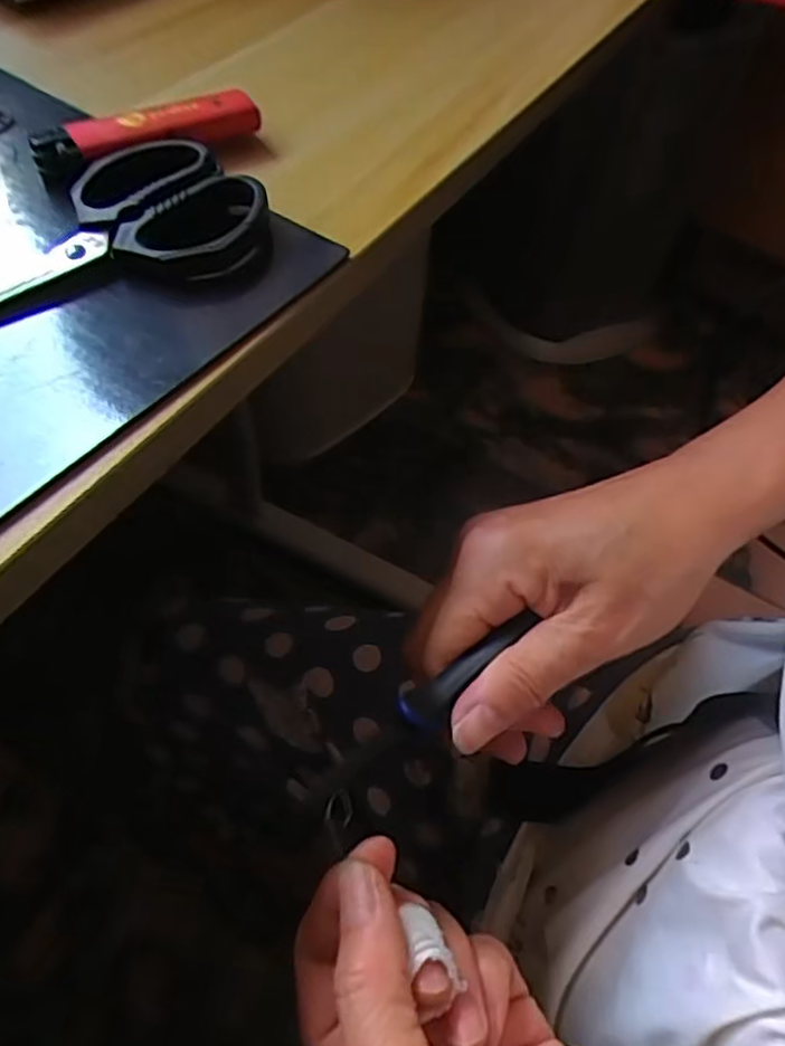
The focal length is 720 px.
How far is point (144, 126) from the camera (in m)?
0.238
